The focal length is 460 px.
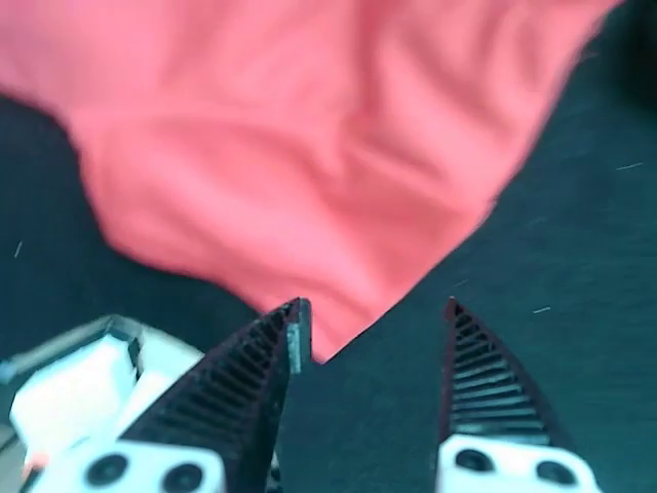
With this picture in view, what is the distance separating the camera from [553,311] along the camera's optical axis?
7.47 inches

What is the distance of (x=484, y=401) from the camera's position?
9.1cm

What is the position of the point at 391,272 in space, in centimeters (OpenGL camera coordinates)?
(2.0, -1.0, -18.4)

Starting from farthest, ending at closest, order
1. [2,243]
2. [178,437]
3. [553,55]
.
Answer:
[2,243] → [553,55] → [178,437]

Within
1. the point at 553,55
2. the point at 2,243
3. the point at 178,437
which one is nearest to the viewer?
the point at 178,437

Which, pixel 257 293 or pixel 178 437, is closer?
pixel 178 437

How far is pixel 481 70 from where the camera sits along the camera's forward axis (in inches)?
5.80

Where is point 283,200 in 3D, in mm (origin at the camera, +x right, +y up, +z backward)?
(-21, 17, -173)

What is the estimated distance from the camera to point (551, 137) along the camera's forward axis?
158 mm

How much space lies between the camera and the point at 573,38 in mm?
142

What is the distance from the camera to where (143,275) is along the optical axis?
0.620 feet

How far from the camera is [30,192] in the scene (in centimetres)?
17.4

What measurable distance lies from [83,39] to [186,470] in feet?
0.459

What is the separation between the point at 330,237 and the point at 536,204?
7.7 cm

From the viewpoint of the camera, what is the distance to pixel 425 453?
228 mm

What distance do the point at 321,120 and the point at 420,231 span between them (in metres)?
0.055

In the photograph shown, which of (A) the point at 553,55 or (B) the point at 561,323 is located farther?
(B) the point at 561,323

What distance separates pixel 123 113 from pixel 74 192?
3.8 centimetres

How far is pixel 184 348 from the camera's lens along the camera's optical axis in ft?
0.674

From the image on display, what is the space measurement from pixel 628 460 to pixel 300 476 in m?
0.163

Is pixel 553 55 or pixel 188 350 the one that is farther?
pixel 188 350

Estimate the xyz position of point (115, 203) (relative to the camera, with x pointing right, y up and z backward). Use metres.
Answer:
(-0.084, 0.016, -0.174)

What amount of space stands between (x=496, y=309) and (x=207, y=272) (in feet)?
0.389
